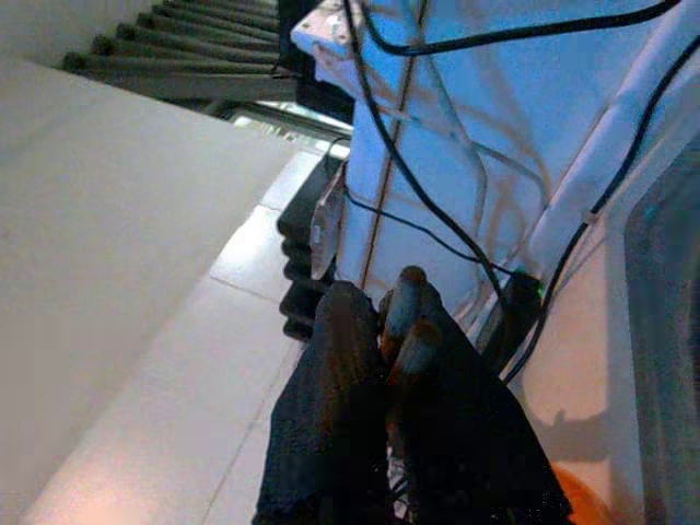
Prompt: What's farther from the viewpoint: the point at (197,466) or the point at (311,177)?
Response: point at (197,466)

Prompt: camera to the point at (650,410) distance pls
[centimetres] Roughly is fine. Number only.
Response: 24

Prompt: How far off is the point at (358,217) from the point at (667,270) (centimetres)? Roughly is fine. Number only.
Response: 29

Prompt: How far from the camera would you say the point at (486,112) is (centimetres)? Roughly is fine. Number only.
Response: 37

Prompt: At what distance from the camera does the point at (114,498) appear (centimetres)? Roughly is fine. Number only.
Response: 81

